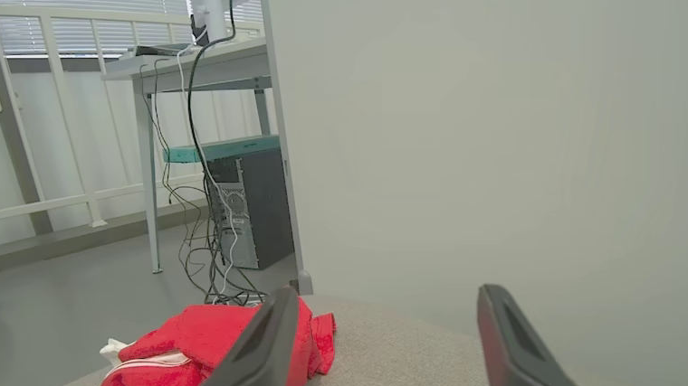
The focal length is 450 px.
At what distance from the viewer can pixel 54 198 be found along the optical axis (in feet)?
8.108

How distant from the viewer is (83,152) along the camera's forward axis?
2547mm

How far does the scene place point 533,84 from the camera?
61.4cm

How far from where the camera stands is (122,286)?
1873 mm

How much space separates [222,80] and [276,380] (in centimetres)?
129.3

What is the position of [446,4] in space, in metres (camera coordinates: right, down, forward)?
(0.151, -0.274, 0.687)

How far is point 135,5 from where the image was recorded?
270.9 centimetres

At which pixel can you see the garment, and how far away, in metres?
(184, 368), 0.360 metres

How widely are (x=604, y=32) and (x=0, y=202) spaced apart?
268.3cm

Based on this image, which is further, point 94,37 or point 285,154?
point 94,37

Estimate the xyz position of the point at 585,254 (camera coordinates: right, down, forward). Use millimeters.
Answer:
(336, 84, 594)

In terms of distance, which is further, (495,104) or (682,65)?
(495,104)

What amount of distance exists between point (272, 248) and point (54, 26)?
5.229 ft

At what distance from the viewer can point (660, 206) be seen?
522mm

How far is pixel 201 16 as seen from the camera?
1275 mm

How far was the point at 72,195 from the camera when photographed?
2.531m

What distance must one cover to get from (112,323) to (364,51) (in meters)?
1.272
